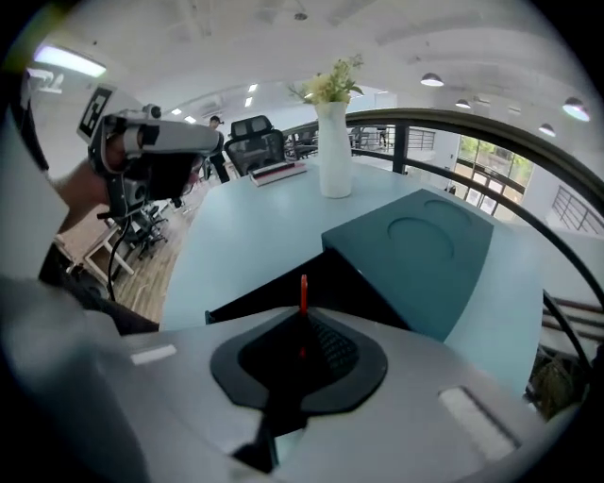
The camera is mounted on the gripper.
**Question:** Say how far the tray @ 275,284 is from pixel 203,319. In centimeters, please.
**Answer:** 12.9

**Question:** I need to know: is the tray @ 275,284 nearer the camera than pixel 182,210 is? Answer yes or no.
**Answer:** yes

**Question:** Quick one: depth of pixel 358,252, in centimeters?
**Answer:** 13.8

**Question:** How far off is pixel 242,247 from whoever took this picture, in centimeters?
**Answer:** 27.6

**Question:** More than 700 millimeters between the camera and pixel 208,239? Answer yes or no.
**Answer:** no

